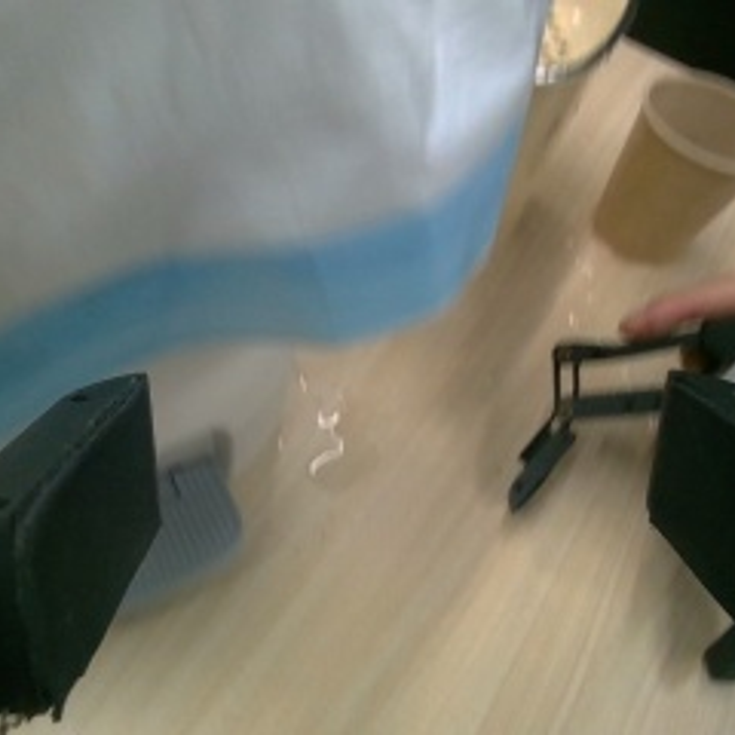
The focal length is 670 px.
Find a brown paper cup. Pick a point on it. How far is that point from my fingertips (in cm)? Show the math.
Where the fingertips would meet: at (400, 405), depth ≈ 11.2 cm
Brown paper cup: at (663, 160), depth ≈ 32.7 cm
Forward = object depth - fingertip depth = 32.7 - 11.2 = 21.5 cm
Right of the fingertips ≈ 15.1 cm
Down from the fingertips ≈ -10.9 cm
Total distance = sqrt(forward^2 + right^2 + down^2) = sqrt(21.5^2 + 15.1^2 + (-10.9)^2) = 28.4 cm
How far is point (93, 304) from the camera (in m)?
0.106
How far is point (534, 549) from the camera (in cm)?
27.8
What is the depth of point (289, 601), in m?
0.254
